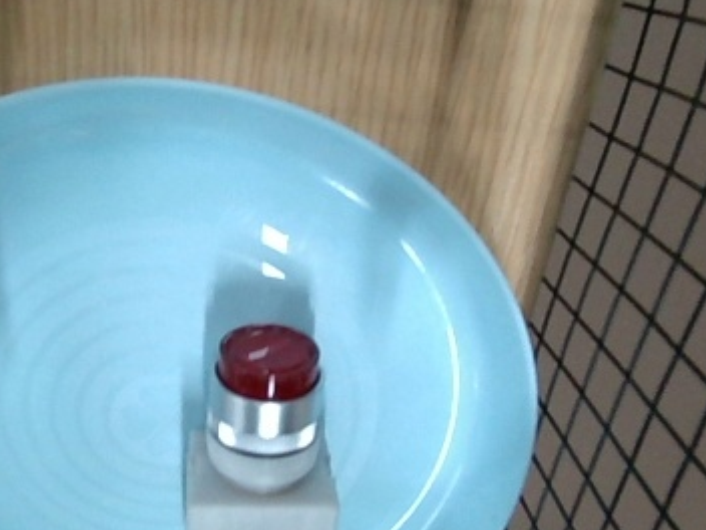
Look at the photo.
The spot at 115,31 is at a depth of 16.4 centimeters.
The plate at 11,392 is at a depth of 19.5 centimeters.
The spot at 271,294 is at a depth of 19.3 centimeters.
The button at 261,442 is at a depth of 17.6 centimeters.
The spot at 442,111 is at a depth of 18.4 centimeters.
